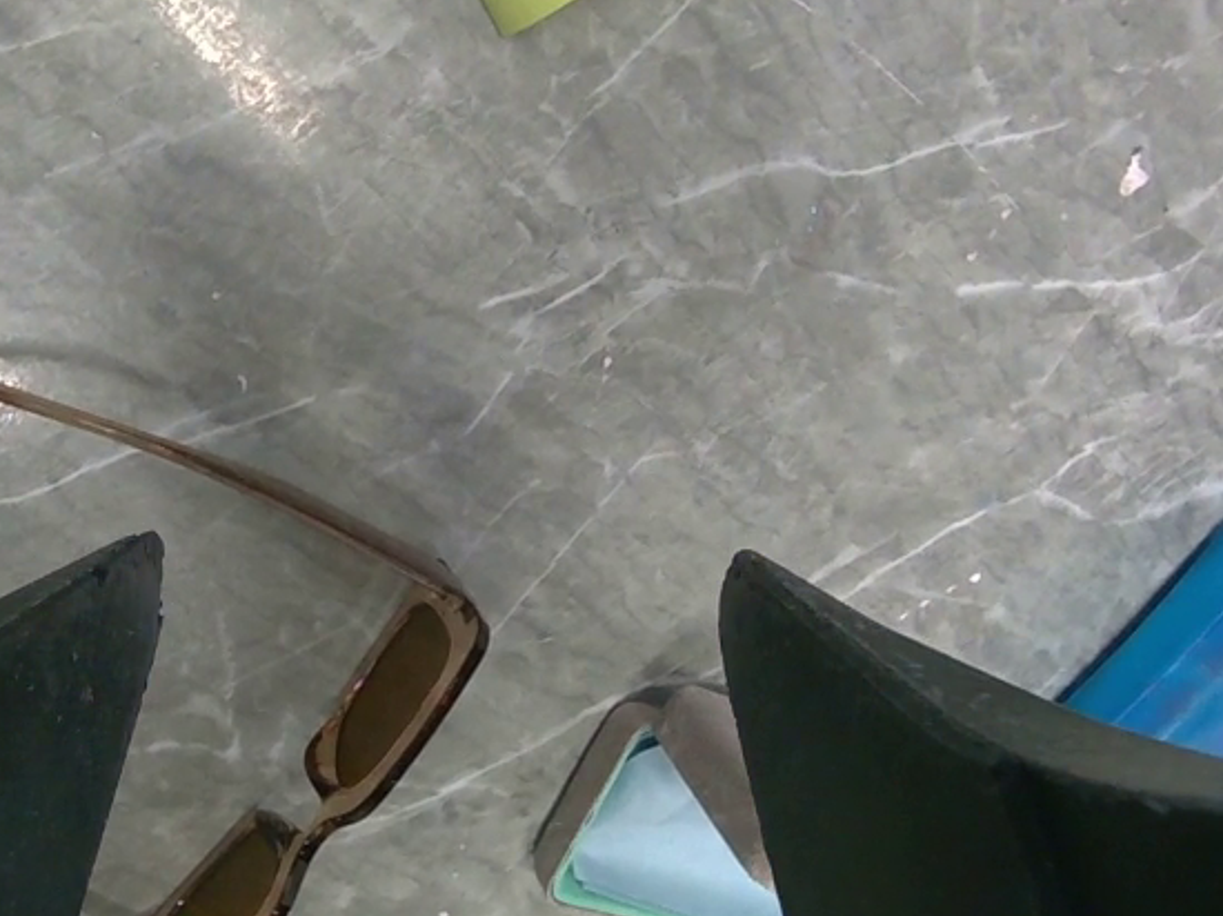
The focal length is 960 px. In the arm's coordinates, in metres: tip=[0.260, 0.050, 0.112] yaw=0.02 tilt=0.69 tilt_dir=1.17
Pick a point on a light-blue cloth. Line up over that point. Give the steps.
Light-blue cloth: at (654, 859)
Going straight down, the gripper lands at: (325, 414)
Gap right in the image ≈ 0.097 m
Gap up in the image ≈ -0.148 m
Image right, in the arm's axes = (cos(yaw), sin(yaw)) = (cos(0.02), sin(0.02)) = (1.000, 0.020)
Image up, in the arm's axes = (-sin(yaw), cos(yaw)) = (-0.020, 1.000)
Move = gap right · image right + gap up · image up = 0.097 · (1.000, 0.020) + (-0.148) · (-0.020, 1.000) = (0.100, -0.146) m
Target = tip + move = (0.260, 0.050) + (0.100, -0.146) = (0.360, -0.096) m
Length of the move = √(0.100² + (-0.146)²) = 0.177 m
Already lined up (within 0.02 m)? 0.177 ≥ 0.02, so no
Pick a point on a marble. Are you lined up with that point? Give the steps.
Marble: at (659, 285)
Going straight down, the gripper lands at: (325, 414)
Gap right in the image ≈ 0.091 m
Gap up in the image ≈ 0.031 m
Image right, in the arm's axes = (cos(yaw), sin(yaw)) = (cos(0.02), sin(0.02)) = (1.000, 0.020)
Image up, in the arm's axes = (-sin(yaw), cos(yaw)) = (-0.020, 1.000)
Move = gap right · image right + gap up · image up = 0.091 · (1.000, 0.020) + 0.031 · (-0.020, 1.000) = (0.090, 0.033) m
Target = tip + move = (0.260, 0.050) + (0.090, 0.033) = (0.350, 0.083) m
Length of the move = √(0.090² + 0.033²) = 0.096 m
Lined up (within 0.02 m)? 0.096 ≥ 0.02, so no
